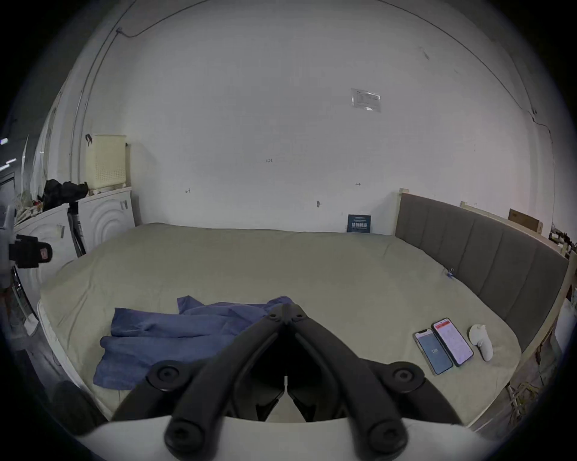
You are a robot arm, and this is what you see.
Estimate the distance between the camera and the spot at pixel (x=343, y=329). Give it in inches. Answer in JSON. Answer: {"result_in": 14.5}
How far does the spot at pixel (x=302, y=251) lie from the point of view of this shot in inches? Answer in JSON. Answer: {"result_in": 32.1}
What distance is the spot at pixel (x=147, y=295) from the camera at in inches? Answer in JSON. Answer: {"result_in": 15.9}
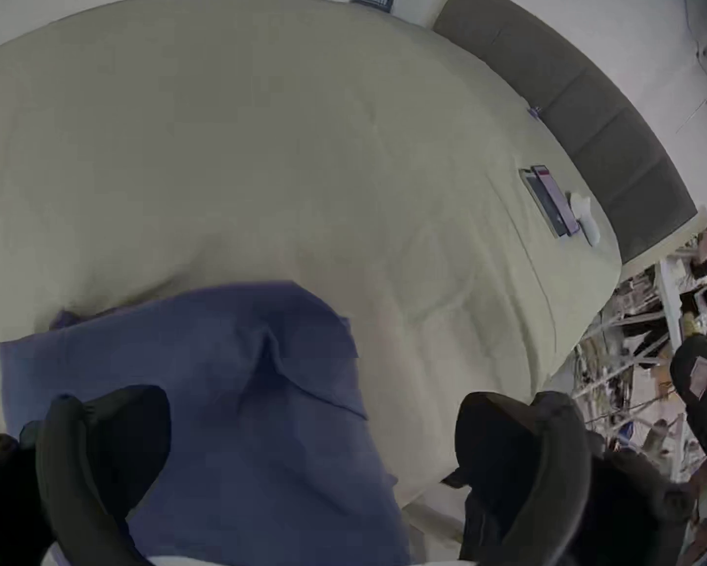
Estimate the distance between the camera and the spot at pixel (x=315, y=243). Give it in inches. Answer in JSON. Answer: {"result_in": 8.1}
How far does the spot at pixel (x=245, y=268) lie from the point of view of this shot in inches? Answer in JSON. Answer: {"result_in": 7.0}
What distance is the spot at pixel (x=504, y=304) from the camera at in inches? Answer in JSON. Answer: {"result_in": 11.1}
